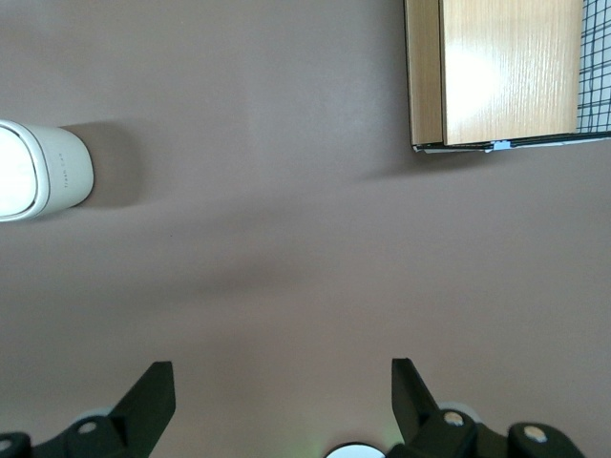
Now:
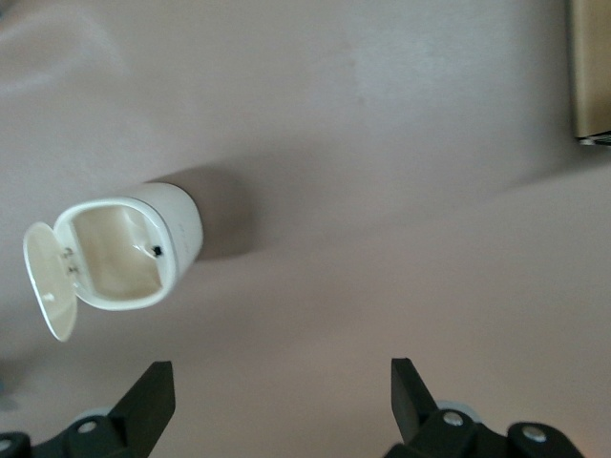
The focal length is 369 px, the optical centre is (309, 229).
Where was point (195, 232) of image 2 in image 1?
[81, 174]
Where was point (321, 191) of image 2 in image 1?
[201, 160]
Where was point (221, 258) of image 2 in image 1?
[108, 207]
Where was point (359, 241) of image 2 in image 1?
[229, 209]
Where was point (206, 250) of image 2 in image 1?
[92, 198]
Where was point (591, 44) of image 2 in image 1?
[417, 73]
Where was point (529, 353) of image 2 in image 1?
[370, 334]
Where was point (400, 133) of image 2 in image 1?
[271, 120]
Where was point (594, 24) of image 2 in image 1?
[418, 59]
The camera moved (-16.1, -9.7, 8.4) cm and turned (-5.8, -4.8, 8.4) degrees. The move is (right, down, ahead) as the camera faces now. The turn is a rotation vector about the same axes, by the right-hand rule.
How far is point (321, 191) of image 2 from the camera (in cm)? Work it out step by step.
In image 1: (201, 160)
Lens distortion: small
Corrected for the turn = (201, 160) rotated by (5.8, 4.8, -8.4) degrees = (220, 137)
Parallax in x = 220 − 321 = -101 px
Pixels from centre = 220 − 309 = -89 px
Depth = (focal length × move right − pixels from centre × move ahead) / parallax = (369 × (-16.1) − (-89) × 8.4) / (-101) = (-5940.9 − (-747.6)) / (-101) = -5193.3 / (-101) = 51.4 cm
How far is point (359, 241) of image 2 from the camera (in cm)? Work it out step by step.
In image 1: (229, 209)
Lens distortion: small
Corrected for the turn = (229, 209) rotated by (5.8, 4.8, -8.4) degrees = (255, 182)
Parallax in x = 255 − 359 = -104 px
Pixels from centre = 255 − 309 = -54 px
Depth = (focal length × move right − pixels from centre × move ahead) / parallax = (369 × (-16.1) − (-54) × 8.4) / (-104) = (-5940.9 − (-453.6)) / (-104) = -5487.3 / (-104) = 52.8 cm
